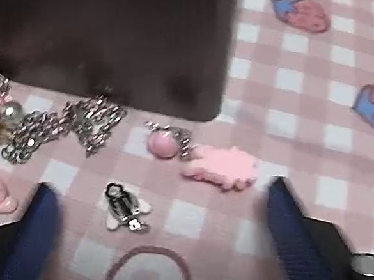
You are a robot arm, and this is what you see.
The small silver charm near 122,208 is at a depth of 13.2 centimeters.
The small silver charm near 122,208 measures 1.5 centimeters across.
